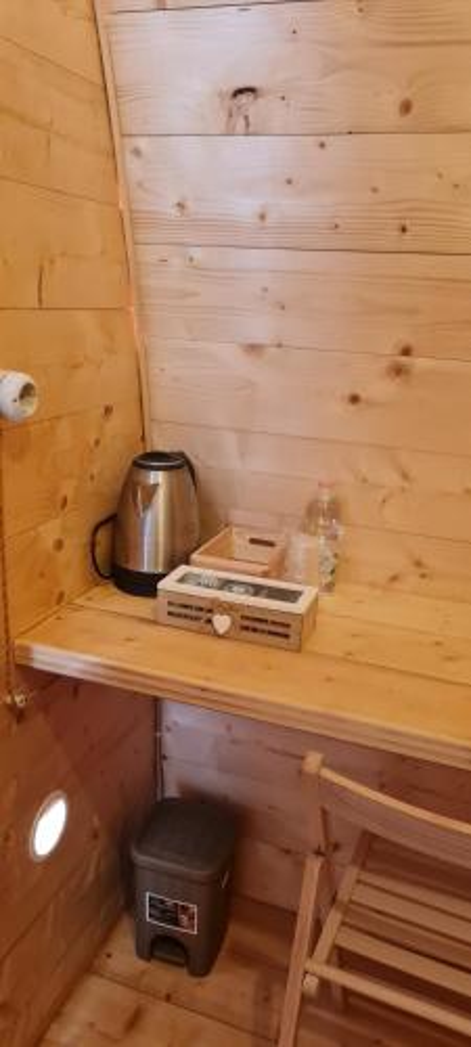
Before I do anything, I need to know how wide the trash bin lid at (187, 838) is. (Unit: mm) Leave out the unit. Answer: 184
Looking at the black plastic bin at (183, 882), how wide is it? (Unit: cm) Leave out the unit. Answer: 16.6
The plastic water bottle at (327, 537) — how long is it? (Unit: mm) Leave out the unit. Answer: 179
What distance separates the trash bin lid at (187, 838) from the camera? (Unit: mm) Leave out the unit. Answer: 1814
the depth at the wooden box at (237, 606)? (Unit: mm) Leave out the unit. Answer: 1512
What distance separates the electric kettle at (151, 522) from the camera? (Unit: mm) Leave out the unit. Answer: 1637
